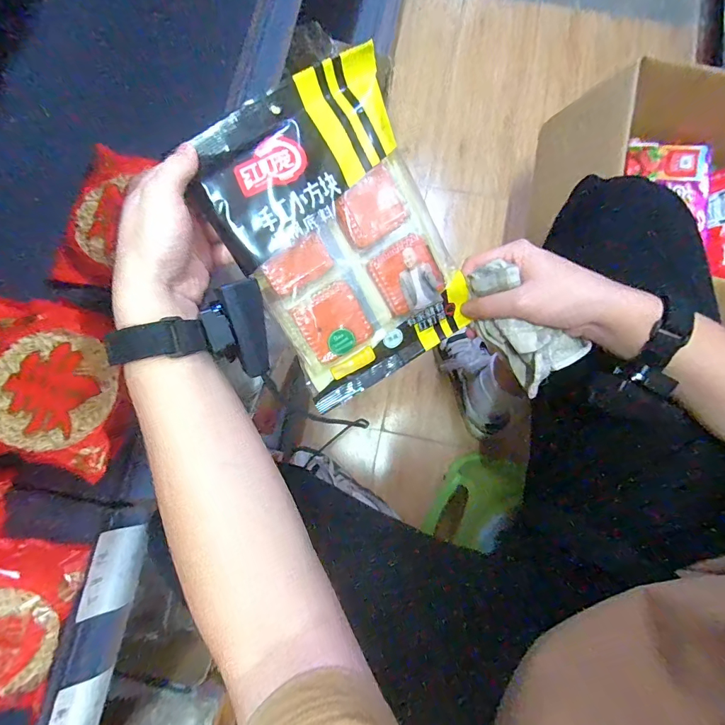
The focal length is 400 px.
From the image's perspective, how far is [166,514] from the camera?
0.267 m

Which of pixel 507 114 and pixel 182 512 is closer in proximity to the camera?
pixel 182 512

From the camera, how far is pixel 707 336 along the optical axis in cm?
31.7

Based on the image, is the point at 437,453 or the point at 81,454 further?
the point at 437,453

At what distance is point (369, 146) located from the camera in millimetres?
320

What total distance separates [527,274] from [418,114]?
0.892m

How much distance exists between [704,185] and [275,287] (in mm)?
786

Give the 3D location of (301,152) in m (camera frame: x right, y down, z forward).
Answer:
(-0.048, -0.165, 0.311)

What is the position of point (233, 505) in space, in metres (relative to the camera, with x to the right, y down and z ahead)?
(-0.088, 0.098, 0.271)

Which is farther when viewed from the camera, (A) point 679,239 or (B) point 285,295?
(A) point 679,239

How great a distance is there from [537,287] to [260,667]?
350mm

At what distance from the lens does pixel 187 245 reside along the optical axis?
28.0 centimetres

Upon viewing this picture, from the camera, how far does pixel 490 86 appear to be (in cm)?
107.0

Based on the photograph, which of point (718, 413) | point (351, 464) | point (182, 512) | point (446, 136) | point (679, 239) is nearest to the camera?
point (182, 512)

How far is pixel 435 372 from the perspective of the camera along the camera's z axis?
0.881m

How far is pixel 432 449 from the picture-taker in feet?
2.879

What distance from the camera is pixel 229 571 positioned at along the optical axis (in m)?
0.266

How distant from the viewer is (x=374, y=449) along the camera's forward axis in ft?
2.882

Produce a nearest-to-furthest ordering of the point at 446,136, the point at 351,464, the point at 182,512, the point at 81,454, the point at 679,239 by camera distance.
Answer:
the point at 182,512
the point at 81,454
the point at 679,239
the point at 351,464
the point at 446,136

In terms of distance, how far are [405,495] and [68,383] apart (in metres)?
0.694

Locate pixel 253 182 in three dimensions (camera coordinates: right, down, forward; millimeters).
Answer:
(-83, -138, 303)

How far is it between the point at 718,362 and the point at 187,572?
426 millimetres

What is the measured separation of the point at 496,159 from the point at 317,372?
0.915 m
